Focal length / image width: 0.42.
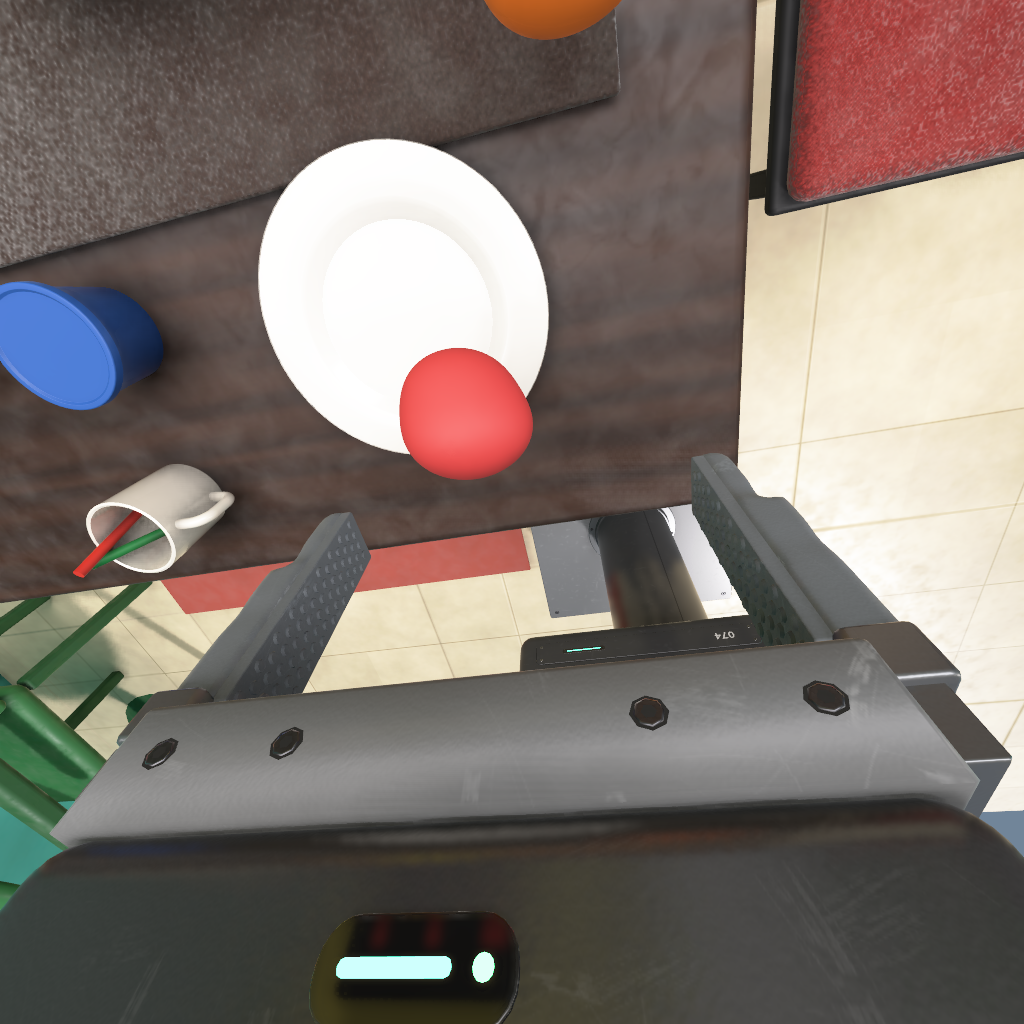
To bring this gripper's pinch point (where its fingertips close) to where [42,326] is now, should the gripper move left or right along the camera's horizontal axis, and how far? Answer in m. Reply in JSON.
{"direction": "left", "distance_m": 0.390}

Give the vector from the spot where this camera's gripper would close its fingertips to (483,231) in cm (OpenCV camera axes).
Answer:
(-2.5, -23.0, 22.6)

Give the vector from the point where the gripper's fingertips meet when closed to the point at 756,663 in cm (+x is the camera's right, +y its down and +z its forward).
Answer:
(3.0, 2.0, -9.3)

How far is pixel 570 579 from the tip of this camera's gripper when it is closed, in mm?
1037

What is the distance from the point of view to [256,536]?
57.6cm

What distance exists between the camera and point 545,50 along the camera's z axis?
326mm

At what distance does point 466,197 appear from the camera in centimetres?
36.9

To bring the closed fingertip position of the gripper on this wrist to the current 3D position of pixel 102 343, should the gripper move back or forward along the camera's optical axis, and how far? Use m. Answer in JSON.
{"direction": "forward", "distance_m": 0.232}

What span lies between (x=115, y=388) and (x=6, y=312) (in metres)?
0.089

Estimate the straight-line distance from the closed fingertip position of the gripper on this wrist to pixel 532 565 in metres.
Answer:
1.385

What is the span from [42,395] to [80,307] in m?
0.100

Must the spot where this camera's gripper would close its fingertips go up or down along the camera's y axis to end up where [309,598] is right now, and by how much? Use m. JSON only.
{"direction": "down", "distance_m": 0.024}

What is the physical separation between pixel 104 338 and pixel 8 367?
10.0 centimetres

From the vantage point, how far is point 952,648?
5.281 feet

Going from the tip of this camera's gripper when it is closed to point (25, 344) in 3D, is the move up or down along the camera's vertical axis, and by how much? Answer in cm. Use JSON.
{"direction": "up", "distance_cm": 14.1}

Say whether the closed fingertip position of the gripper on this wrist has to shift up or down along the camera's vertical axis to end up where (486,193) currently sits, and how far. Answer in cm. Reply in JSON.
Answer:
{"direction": "up", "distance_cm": 25.1}

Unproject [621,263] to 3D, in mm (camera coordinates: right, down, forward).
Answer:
(95, -215, 401)

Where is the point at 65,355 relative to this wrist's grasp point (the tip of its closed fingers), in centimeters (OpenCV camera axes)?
(-38.2, -13.3, 24.0)

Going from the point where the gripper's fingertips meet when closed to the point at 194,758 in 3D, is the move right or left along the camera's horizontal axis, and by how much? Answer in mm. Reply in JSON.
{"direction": "left", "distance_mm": 48}

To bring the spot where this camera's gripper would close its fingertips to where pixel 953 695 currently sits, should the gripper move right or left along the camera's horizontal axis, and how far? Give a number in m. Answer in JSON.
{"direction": "right", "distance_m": 0.060}
